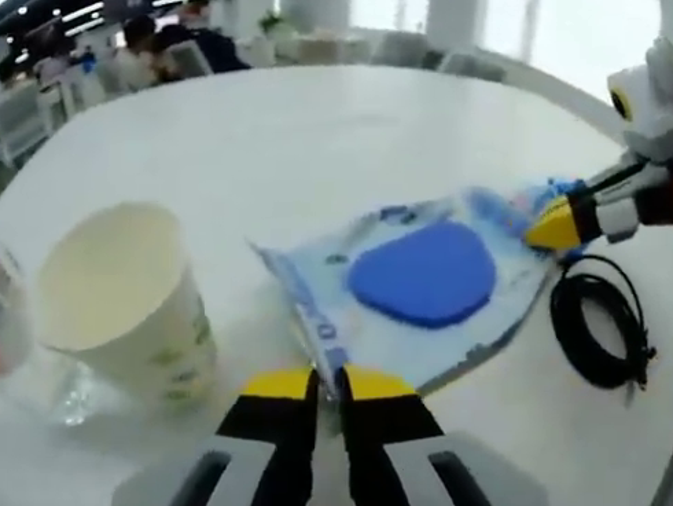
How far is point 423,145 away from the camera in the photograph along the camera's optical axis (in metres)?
0.36

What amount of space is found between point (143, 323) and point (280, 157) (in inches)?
10.47

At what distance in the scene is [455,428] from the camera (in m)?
0.12

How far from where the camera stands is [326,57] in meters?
2.56

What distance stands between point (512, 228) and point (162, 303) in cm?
23.9

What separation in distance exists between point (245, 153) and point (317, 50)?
3017 mm

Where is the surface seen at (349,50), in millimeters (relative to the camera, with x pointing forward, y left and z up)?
(2473, -153, 2075)

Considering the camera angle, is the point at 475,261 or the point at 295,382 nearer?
the point at 295,382

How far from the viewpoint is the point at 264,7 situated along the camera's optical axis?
140.66 inches

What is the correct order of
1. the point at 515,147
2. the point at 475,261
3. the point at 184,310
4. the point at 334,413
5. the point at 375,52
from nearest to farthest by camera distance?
the point at 184,310 → the point at 334,413 → the point at 475,261 → the point at 515,147 → the point at 375,52

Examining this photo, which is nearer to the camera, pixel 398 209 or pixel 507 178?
pixel 398 209

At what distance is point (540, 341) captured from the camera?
151 millimetres

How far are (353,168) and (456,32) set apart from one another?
295.9 centimetres

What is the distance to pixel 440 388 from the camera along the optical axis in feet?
0.44

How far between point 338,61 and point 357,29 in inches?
53.28

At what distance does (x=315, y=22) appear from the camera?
3809 mm

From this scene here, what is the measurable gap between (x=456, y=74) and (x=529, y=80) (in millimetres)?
1267

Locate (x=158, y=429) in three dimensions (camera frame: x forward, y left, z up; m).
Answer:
(0.103, 0.085, -0.087)

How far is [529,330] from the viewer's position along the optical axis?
0.16m

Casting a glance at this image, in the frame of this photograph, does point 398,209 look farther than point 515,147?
No

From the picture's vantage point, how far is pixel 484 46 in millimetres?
1901

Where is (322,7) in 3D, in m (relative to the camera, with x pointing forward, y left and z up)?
(3.588, 0.197, 4.082)

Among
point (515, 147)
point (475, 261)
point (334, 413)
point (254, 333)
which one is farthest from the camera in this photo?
point (515, 147)
